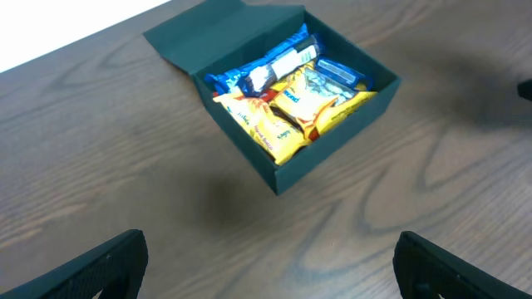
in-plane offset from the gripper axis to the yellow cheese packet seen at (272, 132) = 5 millimetres right; 45 millimetres down
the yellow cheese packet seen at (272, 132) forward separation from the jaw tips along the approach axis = 214 millimetres
